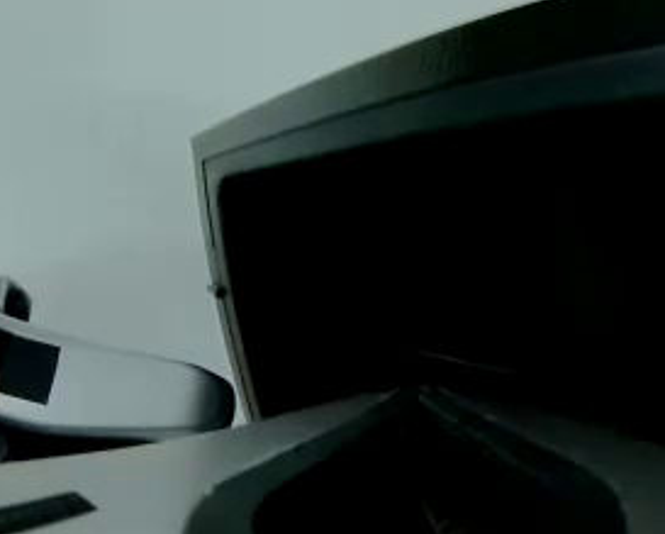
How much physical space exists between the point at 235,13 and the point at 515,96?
651 millimetres

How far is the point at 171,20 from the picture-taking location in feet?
1.651

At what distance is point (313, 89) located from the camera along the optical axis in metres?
0.146

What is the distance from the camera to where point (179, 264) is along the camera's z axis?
0.567m

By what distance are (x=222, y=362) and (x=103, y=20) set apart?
551 mm

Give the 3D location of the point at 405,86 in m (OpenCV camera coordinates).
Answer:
(0.023, -0.060, 0.112)

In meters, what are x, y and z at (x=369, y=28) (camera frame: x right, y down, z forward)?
(0.051, -0.434, 0.589)

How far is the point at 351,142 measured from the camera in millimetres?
139

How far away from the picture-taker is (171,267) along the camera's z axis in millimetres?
561

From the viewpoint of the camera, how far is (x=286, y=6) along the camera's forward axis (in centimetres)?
61.2

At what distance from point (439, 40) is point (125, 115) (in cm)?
53.7

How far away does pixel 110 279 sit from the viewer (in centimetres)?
51.0

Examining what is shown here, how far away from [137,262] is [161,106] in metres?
0.231

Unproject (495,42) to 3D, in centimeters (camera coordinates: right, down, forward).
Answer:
(4.4, -6.4, 8.5)

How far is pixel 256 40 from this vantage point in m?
0.591

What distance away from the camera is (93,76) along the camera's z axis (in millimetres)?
457

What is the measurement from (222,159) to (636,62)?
0.705ft
